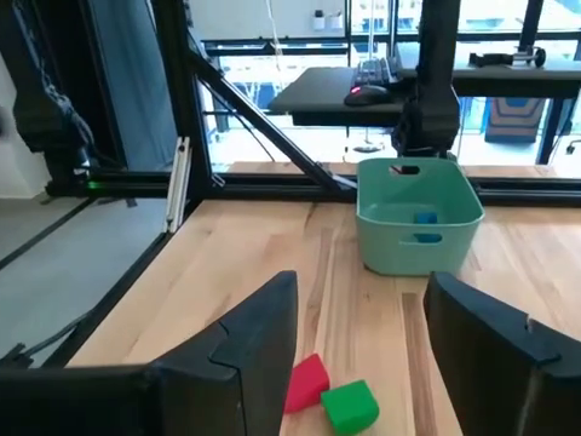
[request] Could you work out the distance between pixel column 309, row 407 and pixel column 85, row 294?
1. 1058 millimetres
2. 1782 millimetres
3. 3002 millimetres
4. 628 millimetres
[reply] 2
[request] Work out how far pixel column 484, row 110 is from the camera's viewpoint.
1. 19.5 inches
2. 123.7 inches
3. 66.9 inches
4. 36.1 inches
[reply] 2
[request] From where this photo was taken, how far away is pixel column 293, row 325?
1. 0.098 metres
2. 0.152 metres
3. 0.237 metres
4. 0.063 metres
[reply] 1
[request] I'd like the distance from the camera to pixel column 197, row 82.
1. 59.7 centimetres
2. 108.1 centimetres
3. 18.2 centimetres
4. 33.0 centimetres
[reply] 1
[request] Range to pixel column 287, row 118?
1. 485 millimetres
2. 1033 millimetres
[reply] 2
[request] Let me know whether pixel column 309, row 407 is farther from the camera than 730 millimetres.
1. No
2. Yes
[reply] 1
